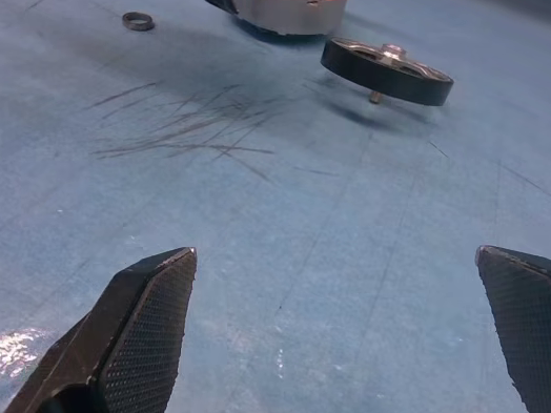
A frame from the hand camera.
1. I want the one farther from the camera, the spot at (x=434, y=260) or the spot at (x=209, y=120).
The spot at (x=209, y=120)
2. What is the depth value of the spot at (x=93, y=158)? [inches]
Approximately 7.7 inches
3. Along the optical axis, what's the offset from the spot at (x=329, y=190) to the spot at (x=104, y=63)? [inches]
Approximately 1.8 inches
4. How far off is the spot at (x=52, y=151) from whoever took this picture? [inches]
Approximately 7.7 inches
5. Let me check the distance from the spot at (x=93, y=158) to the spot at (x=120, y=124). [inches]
Approximately 1.1 inches
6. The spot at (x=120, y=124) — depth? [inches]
Approximately 8.5 inches
